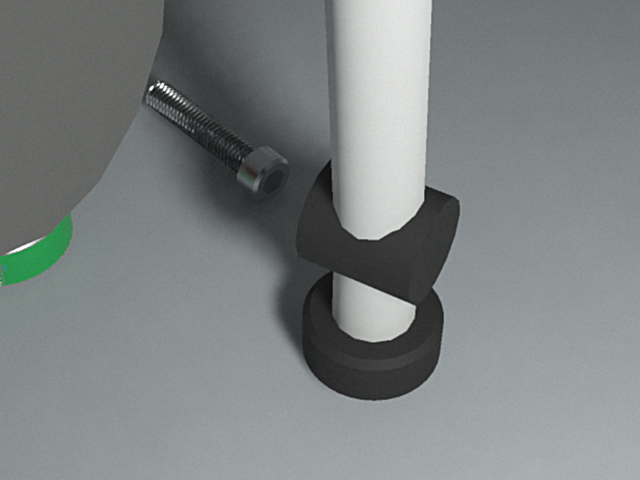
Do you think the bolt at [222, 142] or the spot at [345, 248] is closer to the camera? The closer one is the spot at [345, 248].
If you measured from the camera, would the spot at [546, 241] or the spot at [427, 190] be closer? The spot at [427, 190] is in front.
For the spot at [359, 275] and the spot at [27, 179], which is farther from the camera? The spot at [359, 275].
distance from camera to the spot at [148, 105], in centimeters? It's about 89.5 centimeters away.
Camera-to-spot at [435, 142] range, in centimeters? About 89.1 centimeters.
